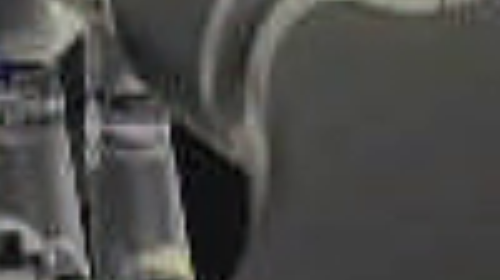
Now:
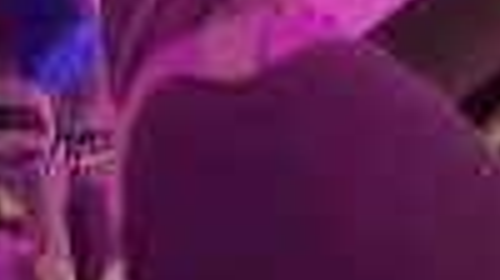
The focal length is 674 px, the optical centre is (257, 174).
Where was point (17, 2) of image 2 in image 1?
moved
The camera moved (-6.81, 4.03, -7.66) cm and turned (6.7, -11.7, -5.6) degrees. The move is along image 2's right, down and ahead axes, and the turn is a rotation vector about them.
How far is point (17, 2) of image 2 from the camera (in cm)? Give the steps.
Match in image 1: it moved, so can't triangulate
Estimated depth: about 11.2 cm
